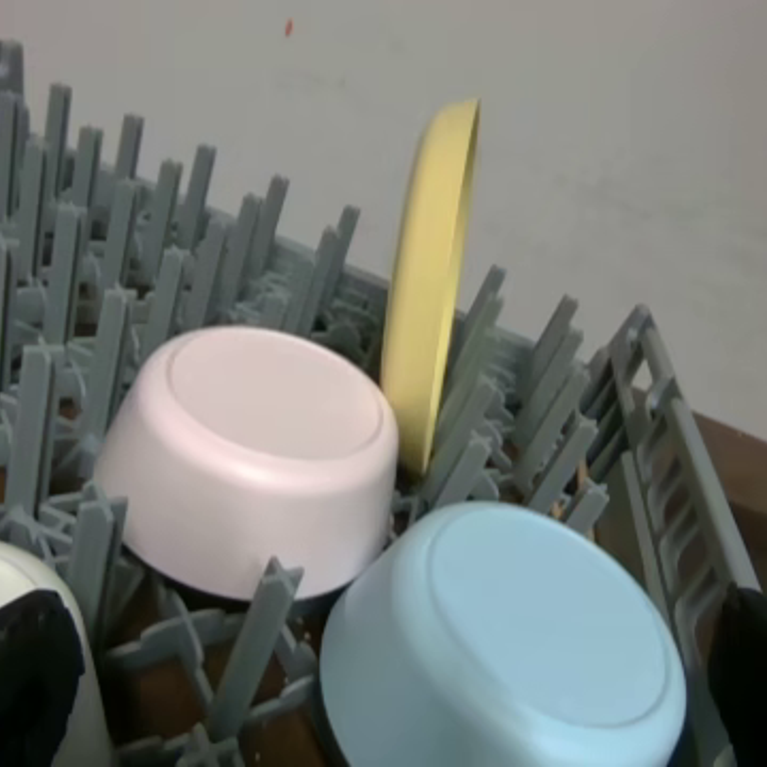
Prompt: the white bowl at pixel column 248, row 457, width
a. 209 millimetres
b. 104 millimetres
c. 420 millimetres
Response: b.

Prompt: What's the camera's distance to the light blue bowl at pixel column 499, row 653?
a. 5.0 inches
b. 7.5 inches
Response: b.

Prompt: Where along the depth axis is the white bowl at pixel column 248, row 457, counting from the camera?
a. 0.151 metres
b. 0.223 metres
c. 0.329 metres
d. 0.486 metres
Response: b.

